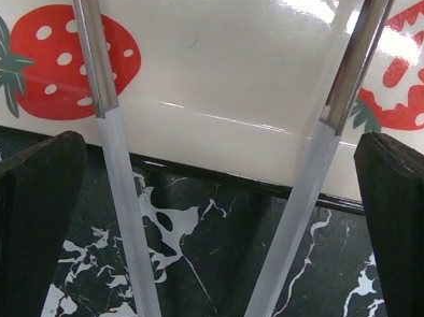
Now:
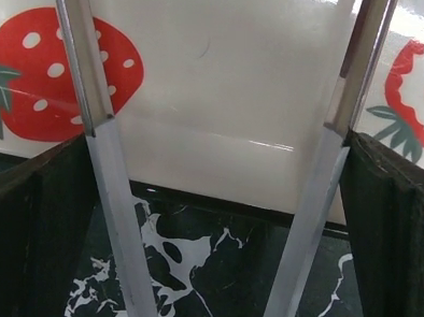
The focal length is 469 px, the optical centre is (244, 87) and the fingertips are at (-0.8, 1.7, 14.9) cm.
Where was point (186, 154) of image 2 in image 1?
[178, 131]
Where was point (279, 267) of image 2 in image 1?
[268, 246]
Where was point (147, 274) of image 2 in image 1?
[144, 244]
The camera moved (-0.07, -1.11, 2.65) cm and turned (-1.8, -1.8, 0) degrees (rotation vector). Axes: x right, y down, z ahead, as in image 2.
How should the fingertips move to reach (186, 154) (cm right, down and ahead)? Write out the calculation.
Same point in image 1: (178, 131)
Lens distortion: small
Without the rotation = (178, 131) rotated by (1.8, 1.8, 0) degrees = (193, 116)
Disparity in y = 116 - 154 = -38 px
Pixels from centre = 116 - 87 = 29 px
Depth = (focal length · move down - pixels from centre · move ahead) / disparity = (469 · (-1.11) - 29 · 2.65) / (-38) = (-520.59 - 76.85) / (-38) = -597.44 / (-38) = 15.7 cm
Right of the camera = (x - centre x) · depth / focal length = (186 - 244) · 15.7 / 469 = -1.9 cm
Down from the camera = (y - centre y) · depth / focal length = (154 - 87) · 15.7 / 469 = 2.2 cm
Offset = (right, down, depth) - fingertips = (-1.9, 2.2, 15.7) - (-0.8, 1.7, 14.9) = (-1.1, 0.5, 0.8) cm
Between the fingers? yes
